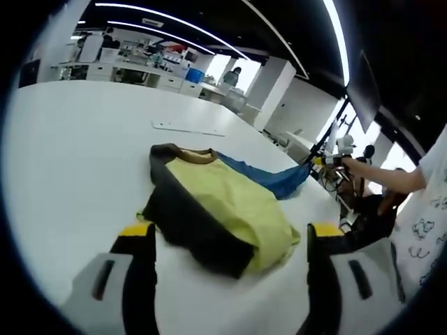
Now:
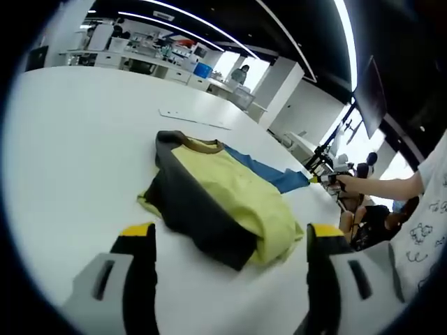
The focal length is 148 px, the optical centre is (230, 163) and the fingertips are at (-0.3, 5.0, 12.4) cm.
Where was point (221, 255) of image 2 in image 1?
[219, 265]
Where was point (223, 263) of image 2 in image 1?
[222, 272]
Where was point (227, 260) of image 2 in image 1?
[225, 270]
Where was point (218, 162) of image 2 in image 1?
[213, 173]
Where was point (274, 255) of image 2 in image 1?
[271, 262]
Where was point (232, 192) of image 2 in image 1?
[226, 203]
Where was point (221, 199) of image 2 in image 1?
[216, 212]
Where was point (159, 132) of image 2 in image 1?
[153, 146]
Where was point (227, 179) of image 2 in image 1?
[221, 189]
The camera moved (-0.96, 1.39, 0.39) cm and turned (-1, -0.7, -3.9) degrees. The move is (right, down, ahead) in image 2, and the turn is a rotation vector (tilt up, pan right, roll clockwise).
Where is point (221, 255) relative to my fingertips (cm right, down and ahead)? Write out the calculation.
In image 1: (219, 265)
Lens distortion: too large to triangulate
Depth by eye: about 15.7 cm
Right of the camera: about -1.1 cm
Down from the camera: about 11.3 cm
From the fingertips = (right, down, depth) - fingertips = (-1.1, 11.3, 15.7) - (-0.3, 5.0, 12.4) = (-0.8, 6.3, 3.3) cm
Would closing now pinch that exact spot? no
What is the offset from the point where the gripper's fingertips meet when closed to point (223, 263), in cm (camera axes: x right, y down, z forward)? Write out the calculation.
In image 1: (222, 272)
Lens distortion: too large to triangulate
Depth by eye: about 16.1 cm
Right of the camera: about -0.8 cm
Down from the camera: about 13.1 cm
From the fingertips = (right, down, depth) - fingertips = (-0.8, 13.1, 16.1) - (-0.3, 5.0, 12.4) = (-0.5, 8.1, 3.7) cm
Would closing now pinch that exact spot? no
